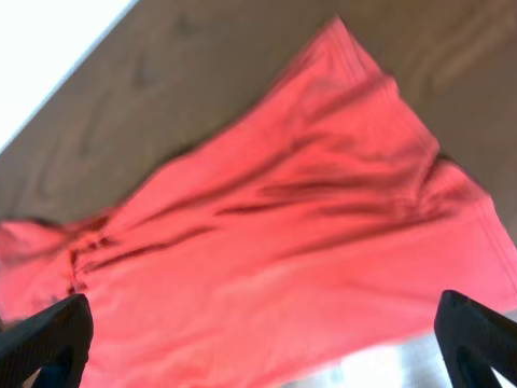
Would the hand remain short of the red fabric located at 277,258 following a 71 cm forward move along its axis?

no

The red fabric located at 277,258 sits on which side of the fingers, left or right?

right

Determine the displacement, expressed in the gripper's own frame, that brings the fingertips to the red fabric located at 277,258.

right 1.9 cm, then down 18.9 cm, then forward 29.8 cm

